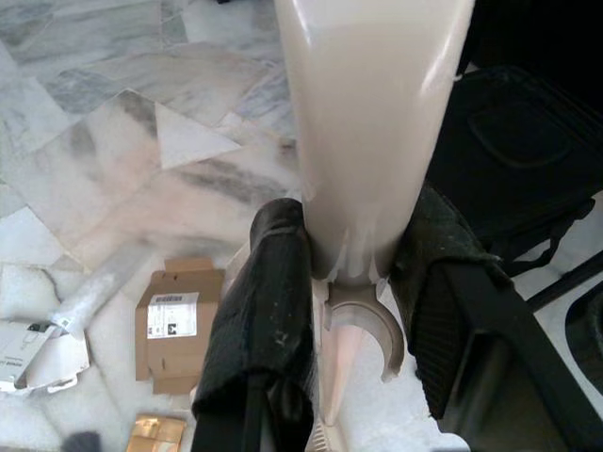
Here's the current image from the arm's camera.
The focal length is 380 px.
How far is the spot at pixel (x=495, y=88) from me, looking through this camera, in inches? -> 32.9 in
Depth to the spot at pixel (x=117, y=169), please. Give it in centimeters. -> 95.0 cm
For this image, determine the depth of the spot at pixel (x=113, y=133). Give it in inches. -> 39.8 in
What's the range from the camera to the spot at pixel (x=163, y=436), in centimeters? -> 64.5 cm
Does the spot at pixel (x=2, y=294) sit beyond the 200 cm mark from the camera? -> No
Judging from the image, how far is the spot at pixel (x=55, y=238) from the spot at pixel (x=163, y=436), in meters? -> 0.499 m
